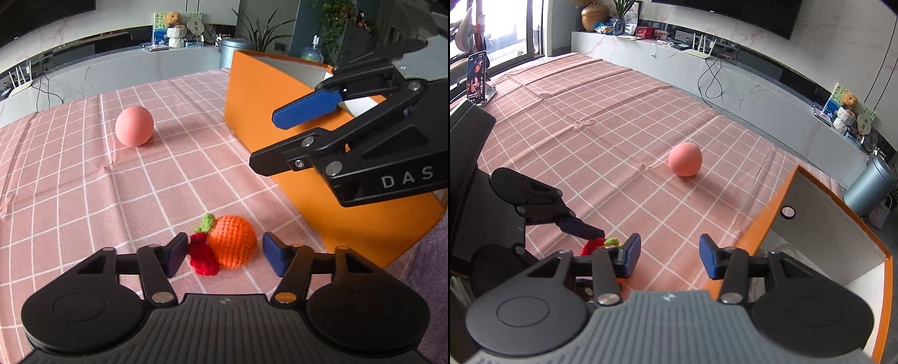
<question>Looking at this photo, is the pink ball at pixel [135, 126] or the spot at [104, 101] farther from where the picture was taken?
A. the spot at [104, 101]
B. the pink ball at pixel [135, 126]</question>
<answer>A</answer>
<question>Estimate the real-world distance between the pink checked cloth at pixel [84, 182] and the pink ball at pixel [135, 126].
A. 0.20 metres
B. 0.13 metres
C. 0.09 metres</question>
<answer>C</answer>
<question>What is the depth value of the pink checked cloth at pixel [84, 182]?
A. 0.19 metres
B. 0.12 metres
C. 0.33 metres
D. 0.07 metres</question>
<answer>A</answer>
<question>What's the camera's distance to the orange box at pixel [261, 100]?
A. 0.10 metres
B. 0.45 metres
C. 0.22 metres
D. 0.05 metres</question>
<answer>C</answer>
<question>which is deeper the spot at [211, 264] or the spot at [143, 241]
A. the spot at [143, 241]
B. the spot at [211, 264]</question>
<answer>A</answer>
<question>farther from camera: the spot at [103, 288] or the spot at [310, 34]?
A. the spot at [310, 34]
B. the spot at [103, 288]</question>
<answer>A</answer>
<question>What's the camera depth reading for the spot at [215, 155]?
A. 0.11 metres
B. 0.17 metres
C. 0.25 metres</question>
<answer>C</answer>
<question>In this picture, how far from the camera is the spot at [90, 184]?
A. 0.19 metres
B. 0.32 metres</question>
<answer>A</answer>
